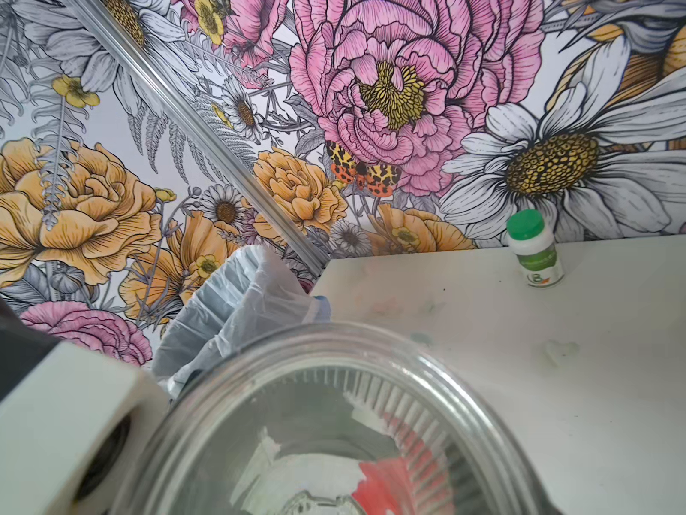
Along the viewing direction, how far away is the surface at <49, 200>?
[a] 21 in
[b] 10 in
a
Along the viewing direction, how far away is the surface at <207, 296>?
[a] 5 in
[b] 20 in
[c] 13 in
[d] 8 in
b
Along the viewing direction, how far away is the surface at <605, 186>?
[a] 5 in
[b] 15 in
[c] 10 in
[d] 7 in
b
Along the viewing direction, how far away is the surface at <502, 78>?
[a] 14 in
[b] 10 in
a
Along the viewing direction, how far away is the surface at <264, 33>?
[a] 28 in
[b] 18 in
b
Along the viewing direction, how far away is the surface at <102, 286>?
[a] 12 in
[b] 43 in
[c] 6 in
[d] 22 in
d
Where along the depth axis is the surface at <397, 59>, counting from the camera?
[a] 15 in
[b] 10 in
a
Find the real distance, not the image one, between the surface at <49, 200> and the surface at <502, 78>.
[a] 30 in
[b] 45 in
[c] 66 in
a
